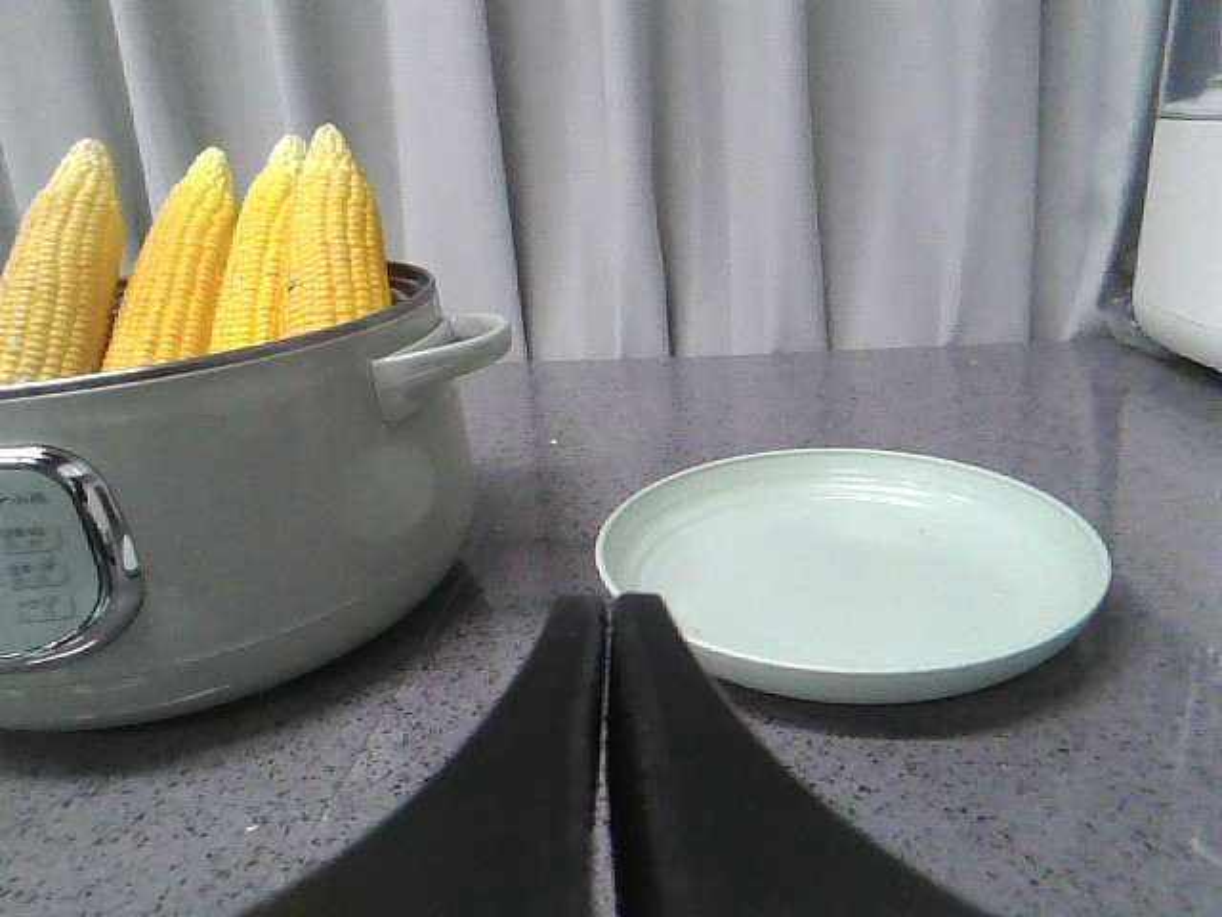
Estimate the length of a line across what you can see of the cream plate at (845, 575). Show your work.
Physical size ≈ 18.5 cm
Edge pixels: (602, 575), (1108, 575)
Apparent size = 1108 − 602 = 506 px
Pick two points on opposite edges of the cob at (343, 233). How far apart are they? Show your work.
Physical size ≈ 3.9 cm
Edge pixels: (292, 228), (383, 238)
Apparent size = √((383 − 292)² + (238 − 228)²) = 92 px
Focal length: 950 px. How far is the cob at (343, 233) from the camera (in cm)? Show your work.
Distance from the camera = focal length × physical size / apparent size = 950 × 3.9 / 92 = 40.3 cm
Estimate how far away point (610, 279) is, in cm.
78.6
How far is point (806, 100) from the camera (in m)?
0.711
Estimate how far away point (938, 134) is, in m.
0.720
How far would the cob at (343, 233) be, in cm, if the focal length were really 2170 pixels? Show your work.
Distance from the camera = focal length × physical size / apparent size = 2170 × 3.9 / 92 = 92.0 cm
